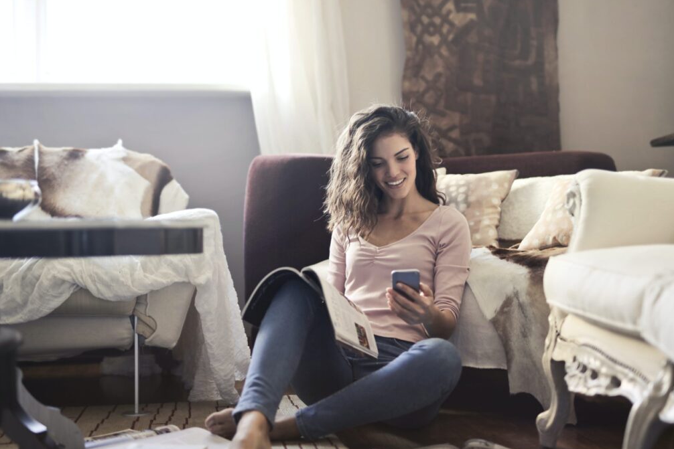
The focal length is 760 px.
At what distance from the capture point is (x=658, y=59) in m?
3.47

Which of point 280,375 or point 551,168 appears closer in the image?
point 280,375

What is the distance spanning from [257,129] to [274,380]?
1.83 m

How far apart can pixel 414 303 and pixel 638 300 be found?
0.55 meters

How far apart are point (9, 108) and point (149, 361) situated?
1.20 m

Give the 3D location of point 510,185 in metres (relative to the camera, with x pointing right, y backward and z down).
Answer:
(0.57, -2.51, -0.13)

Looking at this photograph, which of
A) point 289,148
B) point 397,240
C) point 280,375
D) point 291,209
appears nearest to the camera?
point 280,375

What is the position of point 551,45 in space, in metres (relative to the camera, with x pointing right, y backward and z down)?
(0.95, -3.35, -0.79)

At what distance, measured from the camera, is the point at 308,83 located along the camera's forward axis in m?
3.19

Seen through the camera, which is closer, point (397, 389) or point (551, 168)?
point (397, 389)

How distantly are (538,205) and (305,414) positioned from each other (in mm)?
1198

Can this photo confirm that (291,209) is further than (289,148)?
No

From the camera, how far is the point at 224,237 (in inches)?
127

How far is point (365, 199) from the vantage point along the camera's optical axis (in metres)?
1.88

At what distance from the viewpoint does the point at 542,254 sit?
1.97 metres

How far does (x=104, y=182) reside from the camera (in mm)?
2683

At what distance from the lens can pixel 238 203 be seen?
3.26m

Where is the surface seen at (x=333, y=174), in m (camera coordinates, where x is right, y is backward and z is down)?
(-0.01, -2.05, -0.14)

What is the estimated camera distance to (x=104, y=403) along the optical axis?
86.7 inches

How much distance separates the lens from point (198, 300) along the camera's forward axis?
7.08 ft

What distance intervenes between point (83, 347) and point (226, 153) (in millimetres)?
1323

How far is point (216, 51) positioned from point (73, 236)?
2372 millimetres

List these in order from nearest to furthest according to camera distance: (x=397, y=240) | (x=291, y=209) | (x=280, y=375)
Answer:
1. (x=280, y=375)
2. (x=397, y=240)
3. (x=291, y=209)
